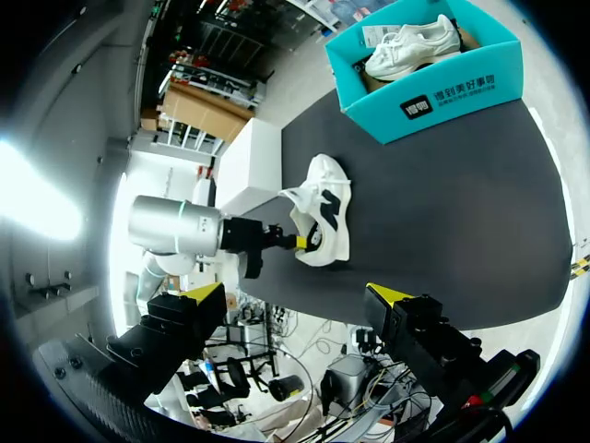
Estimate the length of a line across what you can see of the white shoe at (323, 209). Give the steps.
Actual span ≈ 14.0 cm
Endpoints: (291, 218), (347, 203)
Span in the image = √((347 - 291)² + (218 - 203)²) = 58 px
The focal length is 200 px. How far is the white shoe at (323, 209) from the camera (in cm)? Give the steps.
Depth = focal length × actual span / span in the image = 200 × 14.0 / 58 = 48.3 cm
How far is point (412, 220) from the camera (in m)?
0.339
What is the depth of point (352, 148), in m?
0.479
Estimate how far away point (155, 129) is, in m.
3.663
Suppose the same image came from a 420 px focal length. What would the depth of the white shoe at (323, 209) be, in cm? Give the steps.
Depth = focal length × actual span / span in the image = 420 × 14.0 / 58 = 101.4 cm
